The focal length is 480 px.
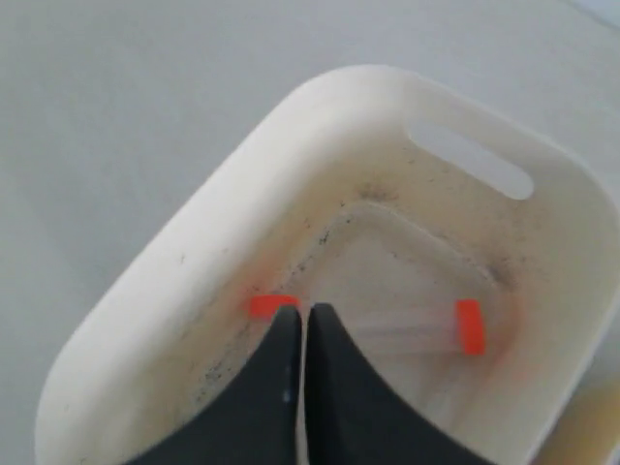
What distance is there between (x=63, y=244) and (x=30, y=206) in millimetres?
52

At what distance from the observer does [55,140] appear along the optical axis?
0.437 m

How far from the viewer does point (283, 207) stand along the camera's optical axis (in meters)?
0.317

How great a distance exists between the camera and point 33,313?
1.221 ft

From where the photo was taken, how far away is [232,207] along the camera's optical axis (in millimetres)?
265

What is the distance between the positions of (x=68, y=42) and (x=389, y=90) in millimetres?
381

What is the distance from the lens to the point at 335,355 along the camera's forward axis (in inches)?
3.55

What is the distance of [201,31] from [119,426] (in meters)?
0.360

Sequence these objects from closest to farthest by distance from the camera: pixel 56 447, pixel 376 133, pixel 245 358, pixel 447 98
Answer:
pixel 56 447 → pixel 447 98 → pixel 376 133 → pixel 245 358

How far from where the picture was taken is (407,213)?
0.360 m

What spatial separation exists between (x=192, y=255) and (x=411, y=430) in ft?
0.674

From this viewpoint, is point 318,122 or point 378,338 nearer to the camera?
point 318,122

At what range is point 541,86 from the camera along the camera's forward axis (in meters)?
0.396

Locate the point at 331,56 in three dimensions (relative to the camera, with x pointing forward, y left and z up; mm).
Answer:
(435, -21, 141)

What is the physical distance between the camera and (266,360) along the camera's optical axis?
8.8 cm

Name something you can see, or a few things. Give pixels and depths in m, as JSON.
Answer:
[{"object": "bin", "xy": [195, 223], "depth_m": 0.247}]

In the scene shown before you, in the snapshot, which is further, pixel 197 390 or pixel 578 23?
pixel 578 23

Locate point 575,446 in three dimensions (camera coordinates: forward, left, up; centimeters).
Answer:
(26.8, -14.9, -13.0)
